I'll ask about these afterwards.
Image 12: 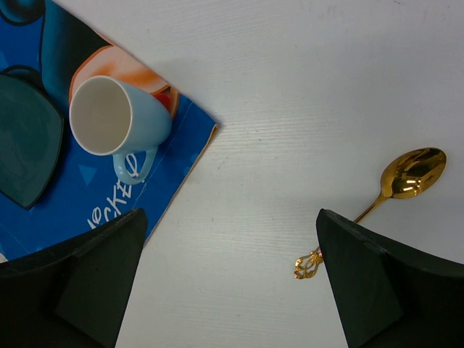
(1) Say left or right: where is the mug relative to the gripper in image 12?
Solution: left
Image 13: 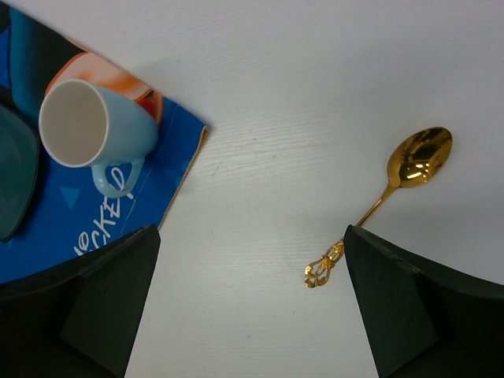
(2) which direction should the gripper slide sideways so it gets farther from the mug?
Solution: right
